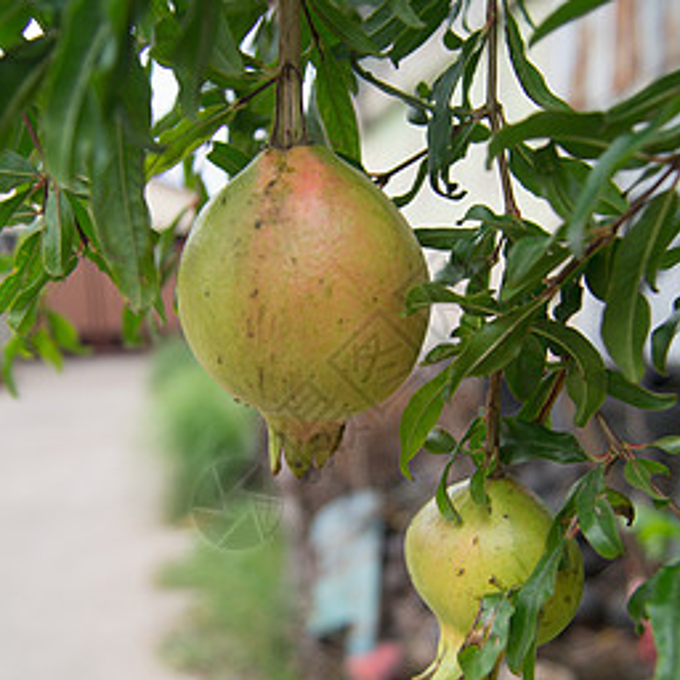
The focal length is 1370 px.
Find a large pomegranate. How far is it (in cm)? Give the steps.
Position in the image: (301, 296)
Opposite edges: (290, 147), (317, 466)
Size in the image = sqrt((317 - 290)^2 + (466 - 147)^2) = 320 px
True size ≈ 10.2 cm
Depth = focal length * true size / size in the image = 1370 * 10.2 / 320 = 43.7 cm
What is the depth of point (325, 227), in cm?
43.5
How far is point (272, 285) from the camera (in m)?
0.431
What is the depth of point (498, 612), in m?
0.440
